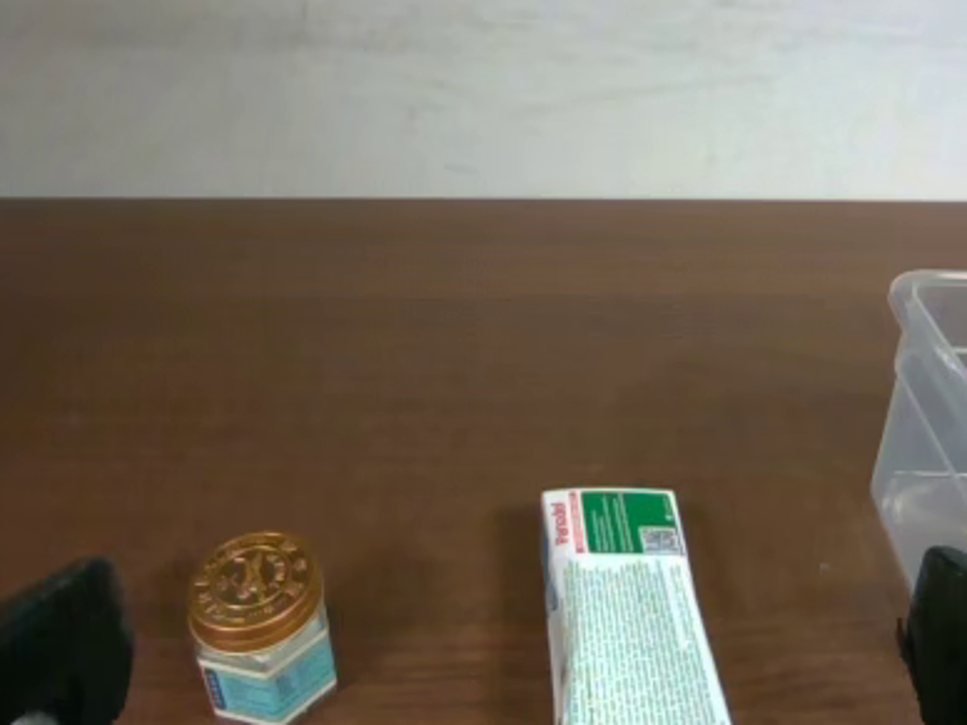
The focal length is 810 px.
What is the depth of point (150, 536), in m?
0.33
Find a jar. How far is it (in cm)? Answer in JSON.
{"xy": [260, 624], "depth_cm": 23.7}
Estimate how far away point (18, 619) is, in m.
0.08
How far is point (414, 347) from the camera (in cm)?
45.1
